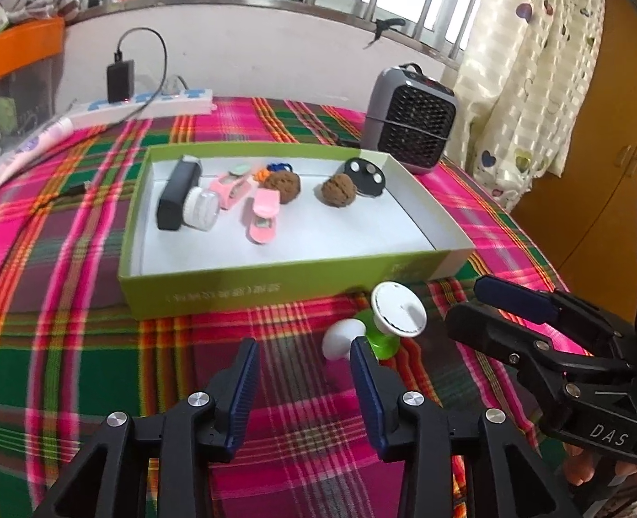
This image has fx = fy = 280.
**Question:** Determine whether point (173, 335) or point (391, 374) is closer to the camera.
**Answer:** point (391, 374)

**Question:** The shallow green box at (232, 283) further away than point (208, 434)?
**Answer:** Yep.

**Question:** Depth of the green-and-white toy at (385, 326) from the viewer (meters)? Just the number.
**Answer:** 0.132

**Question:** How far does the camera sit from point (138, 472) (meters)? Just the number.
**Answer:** 0.049

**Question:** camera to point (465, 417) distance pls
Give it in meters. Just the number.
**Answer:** 0.069

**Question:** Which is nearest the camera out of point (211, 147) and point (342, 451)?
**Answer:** point (342, 451)

